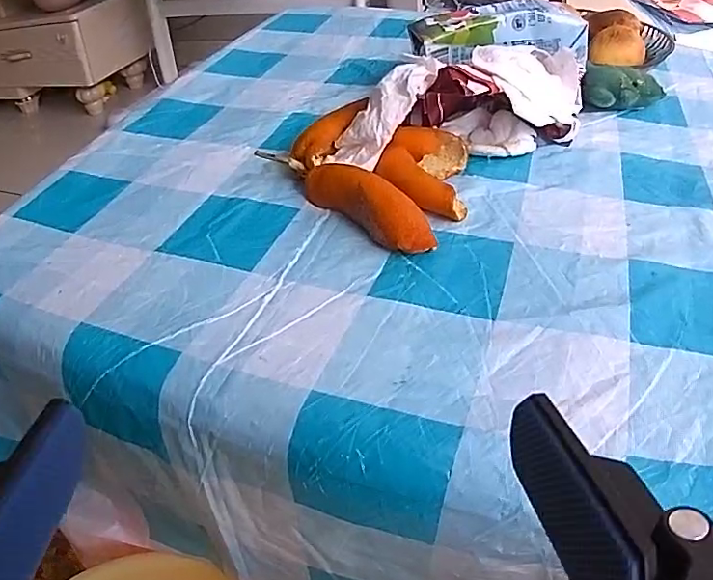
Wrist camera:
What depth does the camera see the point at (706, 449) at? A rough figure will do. 7 inches
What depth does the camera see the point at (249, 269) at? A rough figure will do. 11 inches
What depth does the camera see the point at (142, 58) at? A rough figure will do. 63 inches
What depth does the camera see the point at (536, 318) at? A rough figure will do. 9 inches
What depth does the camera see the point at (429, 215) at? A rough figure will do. 12 inches
